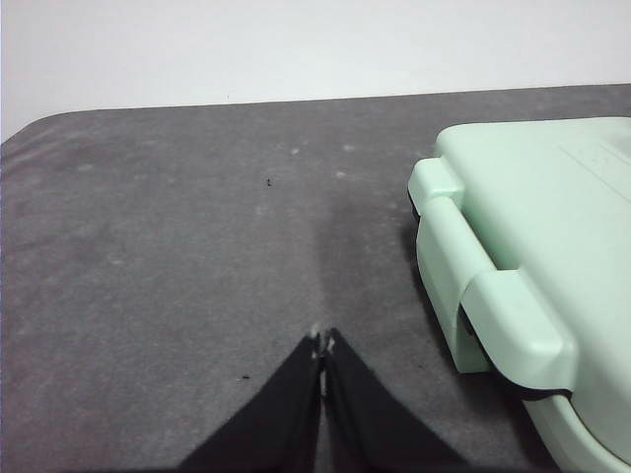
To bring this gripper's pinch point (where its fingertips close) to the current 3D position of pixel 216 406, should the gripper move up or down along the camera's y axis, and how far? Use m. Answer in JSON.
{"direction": "down", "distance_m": 0.061}

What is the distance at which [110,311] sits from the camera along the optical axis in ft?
0.995

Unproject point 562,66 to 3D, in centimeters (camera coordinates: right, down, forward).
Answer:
(37.2, -26.5, 69.9)

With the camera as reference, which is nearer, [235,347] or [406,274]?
[235,347]

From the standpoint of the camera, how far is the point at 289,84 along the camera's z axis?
67.3cm

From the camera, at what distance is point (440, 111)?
0.623 meters

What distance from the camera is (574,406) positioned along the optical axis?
0.166 meters

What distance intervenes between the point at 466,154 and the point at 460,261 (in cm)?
9.7

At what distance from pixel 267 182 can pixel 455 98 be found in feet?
1.206

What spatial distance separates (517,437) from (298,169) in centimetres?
33.4

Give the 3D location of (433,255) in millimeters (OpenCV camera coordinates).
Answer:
(63, 11, 256)

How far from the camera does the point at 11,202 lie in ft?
1.424

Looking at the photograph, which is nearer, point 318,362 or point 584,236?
point 318,362

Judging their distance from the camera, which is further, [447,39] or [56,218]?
[447,39]

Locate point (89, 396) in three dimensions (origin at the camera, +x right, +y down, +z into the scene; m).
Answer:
(-0.129, 0.088, 0.248)

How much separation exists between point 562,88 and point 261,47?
0.463 m

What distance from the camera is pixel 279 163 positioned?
1.633 feet

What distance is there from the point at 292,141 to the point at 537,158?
1.077ft

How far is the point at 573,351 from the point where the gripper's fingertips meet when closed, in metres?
0.100

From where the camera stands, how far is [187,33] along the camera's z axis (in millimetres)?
622

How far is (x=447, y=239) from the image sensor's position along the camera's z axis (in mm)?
242

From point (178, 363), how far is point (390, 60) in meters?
0.561

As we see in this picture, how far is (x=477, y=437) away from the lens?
22.2 centimetres

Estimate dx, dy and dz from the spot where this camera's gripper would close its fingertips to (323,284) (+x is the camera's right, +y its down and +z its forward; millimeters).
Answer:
(0, 5, 199)

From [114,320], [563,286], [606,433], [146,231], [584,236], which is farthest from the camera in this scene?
[146,231]

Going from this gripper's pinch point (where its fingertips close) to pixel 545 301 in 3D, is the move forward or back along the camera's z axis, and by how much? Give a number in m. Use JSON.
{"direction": "forward", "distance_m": 0.060}

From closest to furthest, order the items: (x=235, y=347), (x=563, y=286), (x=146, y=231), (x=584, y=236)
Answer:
(x=563, y=286) < (x=584, y=236) < (x=235, y=347) < (x=146, y=231)
